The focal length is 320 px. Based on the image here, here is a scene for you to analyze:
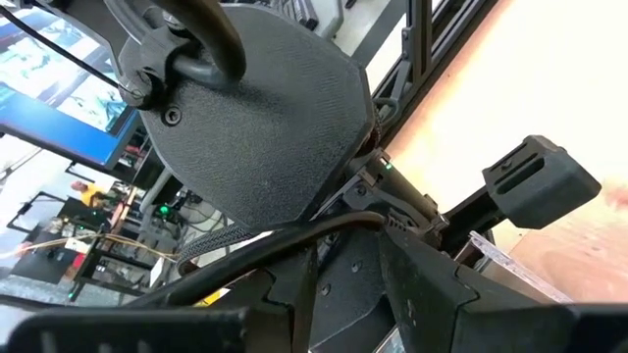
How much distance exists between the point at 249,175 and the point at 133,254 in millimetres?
4011

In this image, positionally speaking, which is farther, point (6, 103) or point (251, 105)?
point (6, 103)

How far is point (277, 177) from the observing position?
0.097 m

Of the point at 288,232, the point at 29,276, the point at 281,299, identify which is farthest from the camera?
the point at 29,276

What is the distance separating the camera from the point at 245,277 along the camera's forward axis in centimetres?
7.3

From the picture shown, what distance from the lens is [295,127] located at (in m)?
0.097

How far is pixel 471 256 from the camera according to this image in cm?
15.9

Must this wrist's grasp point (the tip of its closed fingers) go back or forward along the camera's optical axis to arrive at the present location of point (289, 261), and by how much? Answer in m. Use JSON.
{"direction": "back", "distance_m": 0.031}

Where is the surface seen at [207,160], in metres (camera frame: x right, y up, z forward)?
(-0.034, 0.006, 0.100)

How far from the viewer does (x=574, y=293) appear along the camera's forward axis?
0.615 ft

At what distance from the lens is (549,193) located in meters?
0.127

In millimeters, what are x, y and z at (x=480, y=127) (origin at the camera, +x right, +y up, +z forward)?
(155, 49, 300)

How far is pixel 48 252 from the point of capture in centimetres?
321.1

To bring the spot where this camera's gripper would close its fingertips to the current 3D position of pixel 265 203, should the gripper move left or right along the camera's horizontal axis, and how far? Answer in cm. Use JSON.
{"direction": "left", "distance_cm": 2.6}

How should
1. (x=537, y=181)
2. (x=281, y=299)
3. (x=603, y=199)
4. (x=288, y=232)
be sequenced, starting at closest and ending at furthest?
(x=281, y=299)
(x=288, y=232)
(x=537, y=181)
(x=603, y=199)

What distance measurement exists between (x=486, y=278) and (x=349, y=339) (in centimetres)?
7.0

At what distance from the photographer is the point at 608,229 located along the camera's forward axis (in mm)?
189

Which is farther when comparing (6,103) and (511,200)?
(6,103)

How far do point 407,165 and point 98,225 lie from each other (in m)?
4.004

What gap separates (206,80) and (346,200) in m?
0.070

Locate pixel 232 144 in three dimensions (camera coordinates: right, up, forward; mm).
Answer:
(-26, 11, 99)

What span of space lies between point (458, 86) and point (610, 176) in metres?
0.183

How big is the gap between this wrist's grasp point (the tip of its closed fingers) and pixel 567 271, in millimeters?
174

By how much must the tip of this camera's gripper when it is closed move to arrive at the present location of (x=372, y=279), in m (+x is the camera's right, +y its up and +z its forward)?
(0.011, -0.018, 0.010)

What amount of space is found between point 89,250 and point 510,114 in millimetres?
4027

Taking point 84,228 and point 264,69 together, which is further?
point 84,228

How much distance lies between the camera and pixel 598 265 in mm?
185
